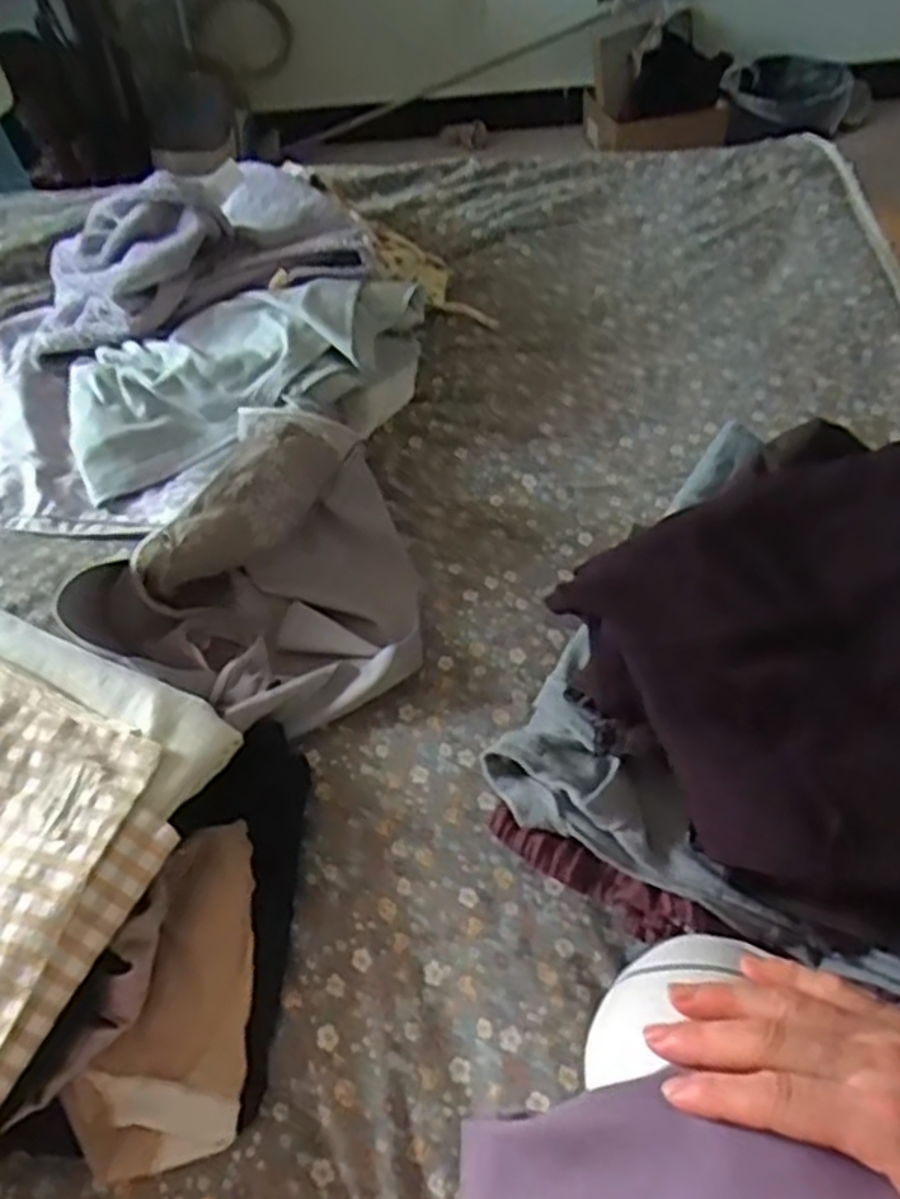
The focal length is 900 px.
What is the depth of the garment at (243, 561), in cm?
65.7
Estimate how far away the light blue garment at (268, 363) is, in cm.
80.1
